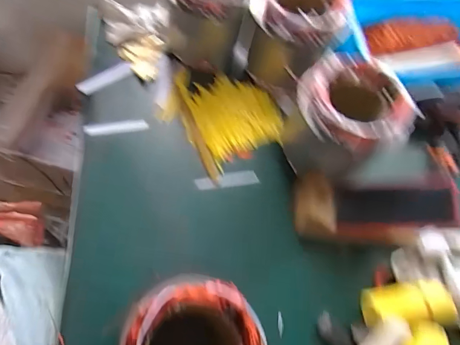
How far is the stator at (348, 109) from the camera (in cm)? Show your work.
Endpoints: (287, 116), (416, 116)
Actual size ≈ 20.5 cm
Size in pixels = 416 − 287 = 129 px
Focal length ≈ 360 px
Distance = focal length × actual size ÷ size in pixels = 360 × 20.5 ÷ 129 = 57.2 cm
